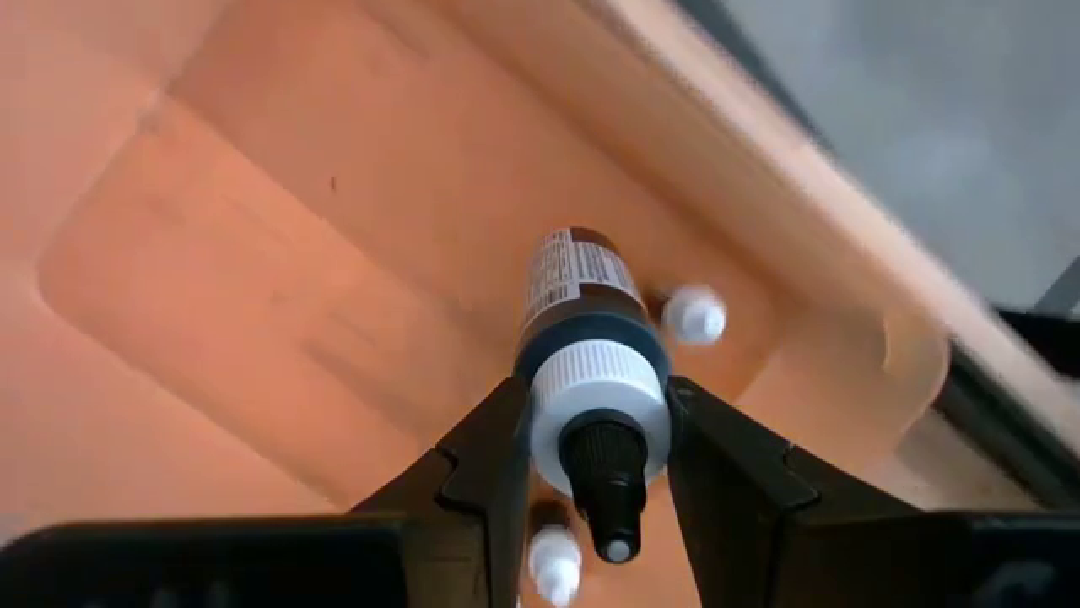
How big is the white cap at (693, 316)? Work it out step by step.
Physical size ≈ 1.8 cm
Opposite edges: (693, 286), (693, 343)
Apparent size = 343 - 286 = 57 px
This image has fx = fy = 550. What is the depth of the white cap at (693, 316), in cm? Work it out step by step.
Depth = focal length * physical size / apparent size = 550 * 1.8 / 57 = 17.4 cm
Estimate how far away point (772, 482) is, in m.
0.06
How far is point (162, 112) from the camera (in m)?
0.19
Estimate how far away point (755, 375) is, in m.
0.22
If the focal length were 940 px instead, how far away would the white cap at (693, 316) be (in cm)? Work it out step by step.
Depth = focal length * physical size / apparent size = 940 * 1.8 / 57 = 29.7 cm
